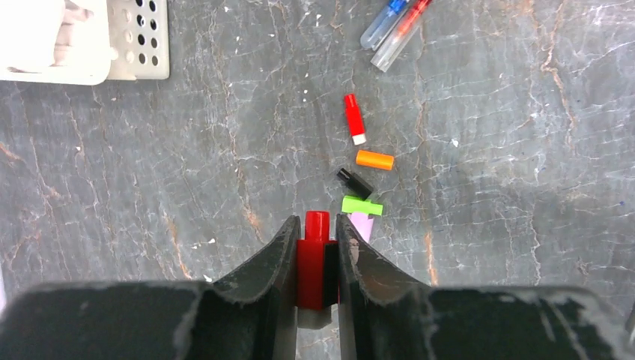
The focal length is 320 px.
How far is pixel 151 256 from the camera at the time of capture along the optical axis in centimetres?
36.8

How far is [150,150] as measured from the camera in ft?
1.100

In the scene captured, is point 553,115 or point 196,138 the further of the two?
point 196,138

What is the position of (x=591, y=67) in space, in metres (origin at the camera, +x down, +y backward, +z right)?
(-0.080, -0.227, 0.191)

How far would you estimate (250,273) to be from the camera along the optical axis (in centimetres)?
8.4

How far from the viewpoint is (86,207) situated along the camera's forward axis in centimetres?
37.6

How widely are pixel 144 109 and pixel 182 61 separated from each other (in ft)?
0.221

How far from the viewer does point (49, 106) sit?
0.355 m

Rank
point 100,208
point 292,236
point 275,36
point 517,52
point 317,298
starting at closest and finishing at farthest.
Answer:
point 317,298
point 292,236
point 517,52
point 275,36
point 100,208

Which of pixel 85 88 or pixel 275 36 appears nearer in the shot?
pixel 275 36

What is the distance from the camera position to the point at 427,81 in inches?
10.04

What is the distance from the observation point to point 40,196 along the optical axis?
391mm

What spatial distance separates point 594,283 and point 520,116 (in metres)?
0.150

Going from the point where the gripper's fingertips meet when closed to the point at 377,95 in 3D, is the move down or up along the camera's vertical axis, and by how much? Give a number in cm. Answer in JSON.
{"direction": "up", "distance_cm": 8.9}

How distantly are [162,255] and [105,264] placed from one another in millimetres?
89

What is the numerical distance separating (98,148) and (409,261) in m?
0.347

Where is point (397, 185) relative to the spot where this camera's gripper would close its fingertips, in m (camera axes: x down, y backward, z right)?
(-0.015, -0.131, 0.067)

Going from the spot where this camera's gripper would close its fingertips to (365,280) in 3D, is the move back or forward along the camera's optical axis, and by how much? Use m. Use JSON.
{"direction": "back", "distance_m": 0.072}

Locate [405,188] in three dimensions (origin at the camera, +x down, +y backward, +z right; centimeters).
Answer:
(0.7, -27.9, 7.1)

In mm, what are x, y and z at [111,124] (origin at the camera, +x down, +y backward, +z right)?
(-59, -340, -223)

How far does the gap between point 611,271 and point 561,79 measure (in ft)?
0.515

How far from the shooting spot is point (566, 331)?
3.2 cm

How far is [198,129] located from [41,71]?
12.3 centimetres

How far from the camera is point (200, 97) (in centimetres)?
30.7

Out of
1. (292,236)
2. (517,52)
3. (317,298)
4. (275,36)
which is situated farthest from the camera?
(275,36)

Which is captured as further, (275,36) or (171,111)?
(171,111)

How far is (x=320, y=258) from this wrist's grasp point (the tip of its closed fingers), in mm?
55
